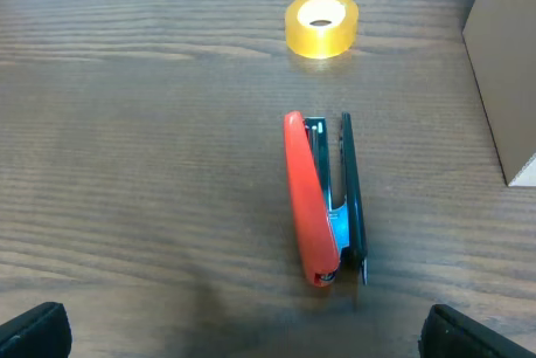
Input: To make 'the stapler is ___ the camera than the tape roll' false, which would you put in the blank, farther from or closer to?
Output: farther from
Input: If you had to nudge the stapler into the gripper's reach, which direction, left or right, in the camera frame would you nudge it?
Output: left
